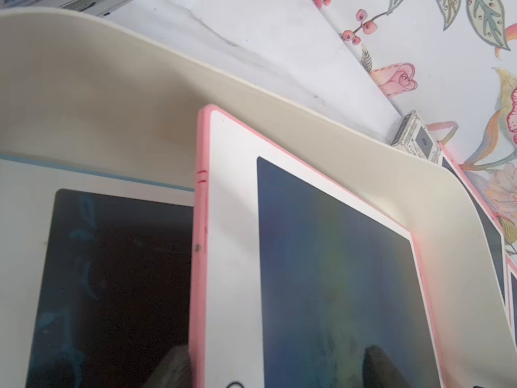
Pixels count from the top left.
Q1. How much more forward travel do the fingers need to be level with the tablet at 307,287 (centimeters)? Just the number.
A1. 4.9

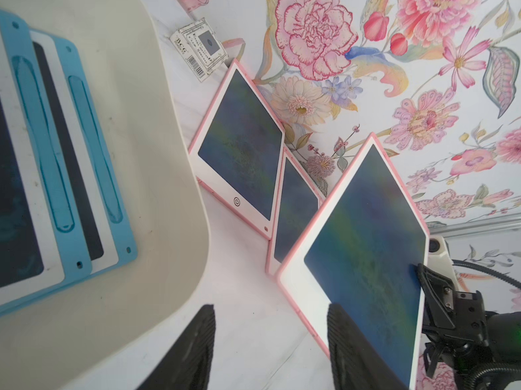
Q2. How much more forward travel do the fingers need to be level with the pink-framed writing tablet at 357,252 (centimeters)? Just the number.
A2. 10.7

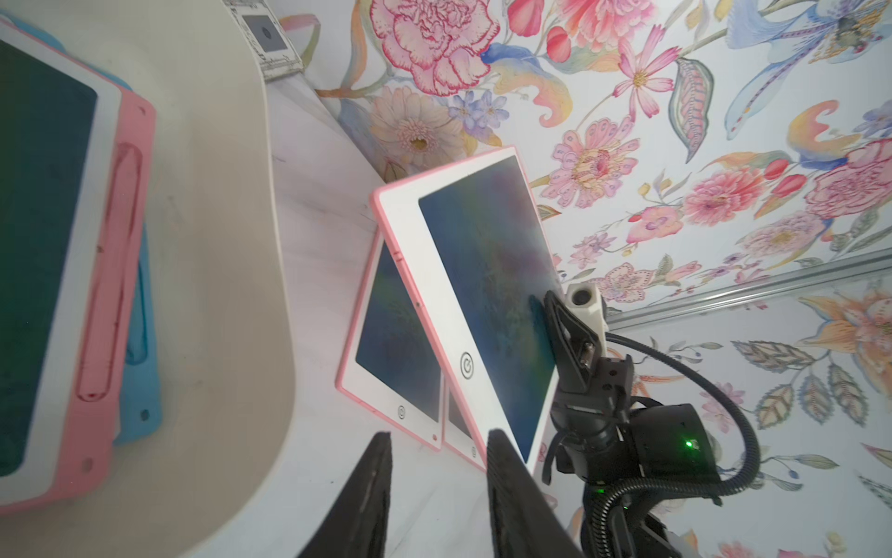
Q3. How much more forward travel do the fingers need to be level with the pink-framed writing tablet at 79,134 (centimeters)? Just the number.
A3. 9.5

